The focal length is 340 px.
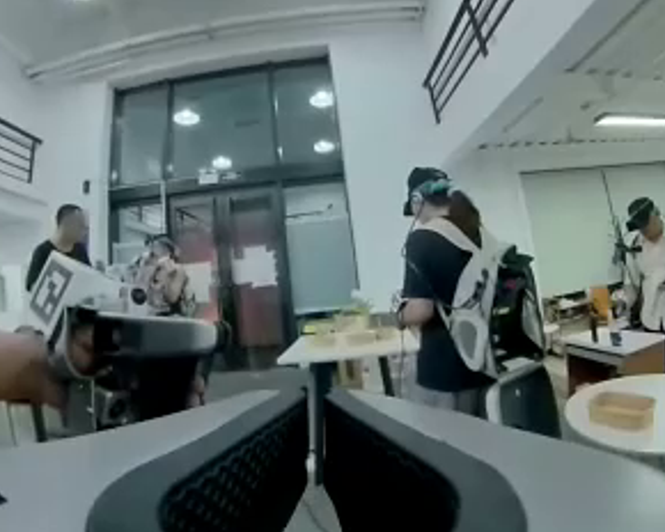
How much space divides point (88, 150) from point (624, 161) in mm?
8559

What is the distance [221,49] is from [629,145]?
22.123 ft

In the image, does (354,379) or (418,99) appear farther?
(418,99)

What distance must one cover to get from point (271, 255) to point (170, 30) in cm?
370.0

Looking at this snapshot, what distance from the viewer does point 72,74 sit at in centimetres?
425.7

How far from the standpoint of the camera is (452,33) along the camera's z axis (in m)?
3.296

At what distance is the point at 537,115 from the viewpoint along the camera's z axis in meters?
3.428

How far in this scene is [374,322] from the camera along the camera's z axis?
219.6 centimetres

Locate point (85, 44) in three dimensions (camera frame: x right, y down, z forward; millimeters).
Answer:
(-3928, -3428, 4095)

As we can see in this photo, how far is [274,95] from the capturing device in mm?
4817

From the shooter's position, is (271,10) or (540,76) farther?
(271,10)

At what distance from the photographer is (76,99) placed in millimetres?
4459

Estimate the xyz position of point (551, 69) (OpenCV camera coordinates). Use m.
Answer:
(1.594, -1.357, 2.029)

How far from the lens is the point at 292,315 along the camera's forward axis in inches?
183.31

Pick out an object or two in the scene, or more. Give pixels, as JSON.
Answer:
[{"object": "container", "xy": [624, 409]}]

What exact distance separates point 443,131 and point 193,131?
3614 mm

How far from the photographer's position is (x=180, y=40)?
4256 mm
